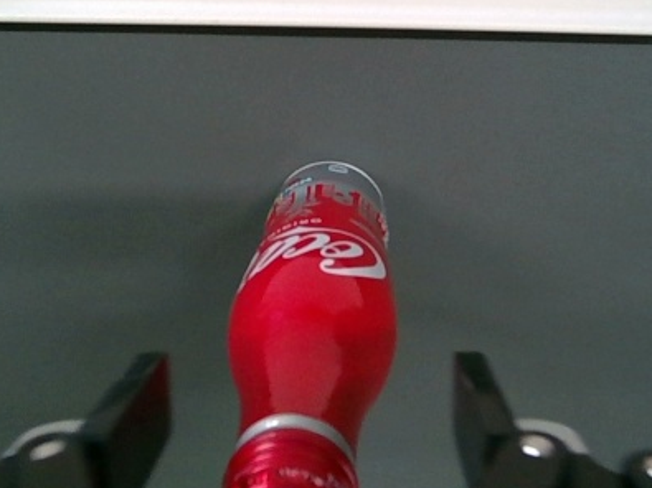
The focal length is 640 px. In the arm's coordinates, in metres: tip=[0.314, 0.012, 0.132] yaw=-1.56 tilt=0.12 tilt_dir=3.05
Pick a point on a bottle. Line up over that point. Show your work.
Bottle: pixel (311, 380)
Going straight down, the gripper lands at: (302, 375)
Offset right in the picture ≈ 0.003 m
Offset up in the picture ≈ 0.004 m
Picture right, in the arm's axes = (cos(yaw), sin(yaw)) = (cos(-1.56), sin(-1.56)) = (0.011, -1.000)
Picture up, in the arm's axes = (-sin(yaw), cos(yaw)) = (1.000, 0.011)
Move = offset right · picture right + offset up · picture up = 0.003 · (0.011, -1.000) + 0.004 · (1.000, 0.011) = (0.004, -0.003) m
Target = tip + move = (0.314, 0.012) + (0.004, -0.003) = (0.318, 0.009) m
Distance to move = √(0.004² + (-0.003)²) = 0.005 m
Lined up to begin with (within 0.02 m)? 0.005 < 0.02, so yes
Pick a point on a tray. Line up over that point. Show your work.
Tray: pixel (304, 15)
Going straight down, the gripper lands at: (302, 375)
Offset right in the picture ≈ -0.007 m
Offset up in the picture ≈ 0.082 m
Picture right, in the arm's axes = (cos(yaw), sin(yaw)) = (cos(-1.56), sin(-1.56)) = (0.011, -1.000)
Picture up, in the arm's axes = (-sin(yaw), cos(yaw)) = (1.000, 0.011)
Move = offset right · picture right + offset up · picture up = -0.007 · (0.011, -1.000) + 0.082 · (1.000, 0.011) = (0.082, 0.008) m
Target = tip + move = (0.314, 0.012) + (0.082, 0.008) = (0.396, 0.020) m
Distance to move = √(0.082² + 0.008²) = 0.082 m
Lined up to begin with (within 0.02 m)? 0.082 ≥ 0.02, so no
